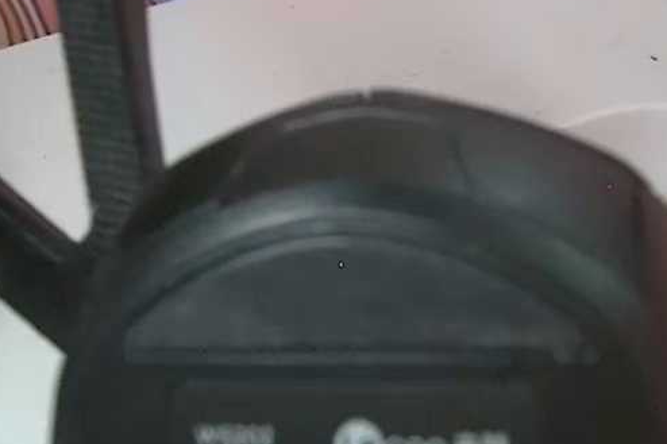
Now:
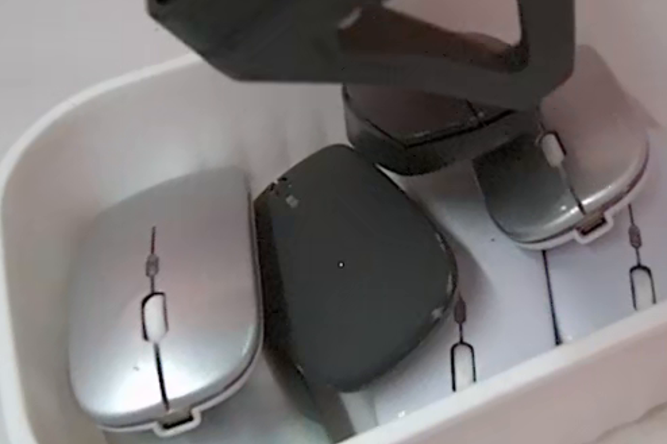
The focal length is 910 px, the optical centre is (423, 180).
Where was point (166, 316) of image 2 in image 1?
out of view
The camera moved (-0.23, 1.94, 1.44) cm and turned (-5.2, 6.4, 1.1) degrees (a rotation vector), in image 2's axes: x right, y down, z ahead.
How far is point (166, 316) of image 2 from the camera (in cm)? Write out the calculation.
In image 1: out of view, so can't triangulate
Depth ≈ 28.5 cm
